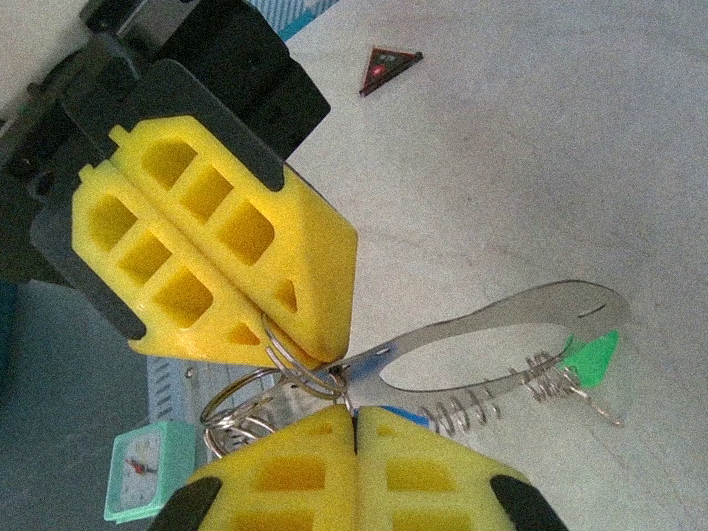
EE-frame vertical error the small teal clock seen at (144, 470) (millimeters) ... 202 down
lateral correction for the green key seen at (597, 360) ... right
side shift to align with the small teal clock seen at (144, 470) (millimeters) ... 153 to the left
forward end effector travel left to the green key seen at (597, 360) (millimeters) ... 125
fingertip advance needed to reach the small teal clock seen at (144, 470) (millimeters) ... 150
